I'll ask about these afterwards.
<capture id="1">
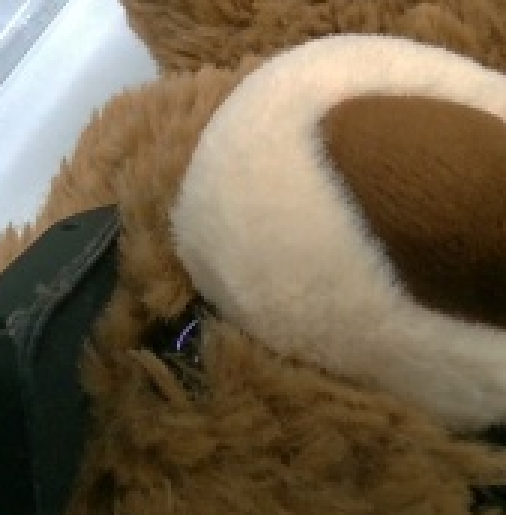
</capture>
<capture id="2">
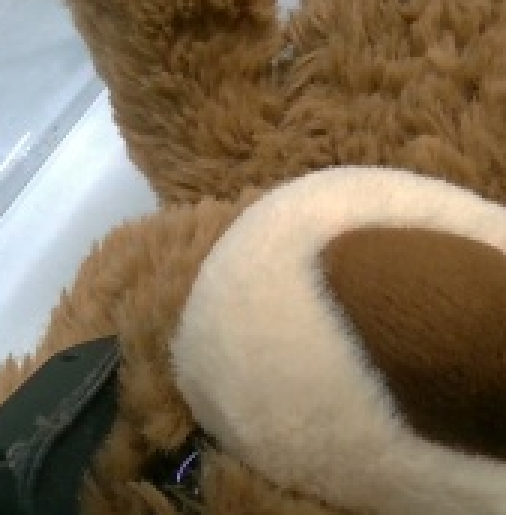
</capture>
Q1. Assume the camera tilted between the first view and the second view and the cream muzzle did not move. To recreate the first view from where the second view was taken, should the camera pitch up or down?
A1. down

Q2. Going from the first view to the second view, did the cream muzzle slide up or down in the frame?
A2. down

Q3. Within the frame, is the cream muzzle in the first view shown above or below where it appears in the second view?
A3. above

